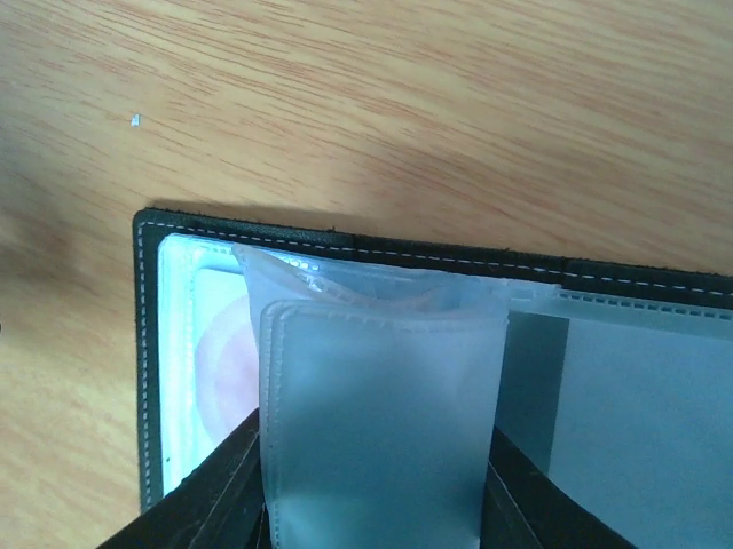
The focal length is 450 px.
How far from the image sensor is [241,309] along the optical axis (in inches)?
3.96

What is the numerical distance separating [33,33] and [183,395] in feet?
0.323

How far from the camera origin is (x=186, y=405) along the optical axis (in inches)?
4.46

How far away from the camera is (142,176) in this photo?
0.364ft

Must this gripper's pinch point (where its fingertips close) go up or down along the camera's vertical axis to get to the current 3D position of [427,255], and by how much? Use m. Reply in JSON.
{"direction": "up", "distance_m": 0.037}

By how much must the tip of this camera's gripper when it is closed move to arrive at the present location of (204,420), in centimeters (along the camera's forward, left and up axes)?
(1.5, 4.0, -0.3)

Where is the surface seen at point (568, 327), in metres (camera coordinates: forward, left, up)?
(0.085, -0.039, -0.011)

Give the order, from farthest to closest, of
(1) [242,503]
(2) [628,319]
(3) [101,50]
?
(3) [101,50]
(2) [628,319]
(1) [242,503]

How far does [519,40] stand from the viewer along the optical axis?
0.275ft

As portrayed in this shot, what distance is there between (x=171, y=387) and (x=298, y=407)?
0.061 metres

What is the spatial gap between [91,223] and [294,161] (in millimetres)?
60

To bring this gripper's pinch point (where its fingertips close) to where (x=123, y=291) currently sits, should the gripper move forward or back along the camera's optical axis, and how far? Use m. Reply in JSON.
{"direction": "forward", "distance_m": 0.023}

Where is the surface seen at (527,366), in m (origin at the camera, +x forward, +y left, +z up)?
(0.088, -0.032, -0.019)

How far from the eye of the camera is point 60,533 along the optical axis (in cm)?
14.3

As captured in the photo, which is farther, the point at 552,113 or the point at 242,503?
the point at 552,113

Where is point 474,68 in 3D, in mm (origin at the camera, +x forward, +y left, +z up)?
(87, -22, 39)

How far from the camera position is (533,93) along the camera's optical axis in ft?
0.278

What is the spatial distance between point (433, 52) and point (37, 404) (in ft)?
0.485

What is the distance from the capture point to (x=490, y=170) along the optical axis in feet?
0.293

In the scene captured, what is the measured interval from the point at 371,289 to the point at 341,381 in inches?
0.99

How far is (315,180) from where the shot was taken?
3.91 inches

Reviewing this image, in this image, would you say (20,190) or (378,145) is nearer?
(378,145)

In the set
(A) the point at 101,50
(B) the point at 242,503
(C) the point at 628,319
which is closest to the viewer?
(B) the point at 242,503

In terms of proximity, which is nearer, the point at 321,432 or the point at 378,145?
the point at 321,432

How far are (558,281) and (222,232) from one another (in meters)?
0.075

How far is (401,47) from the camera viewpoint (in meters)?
0.090

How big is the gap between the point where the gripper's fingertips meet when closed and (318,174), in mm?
56
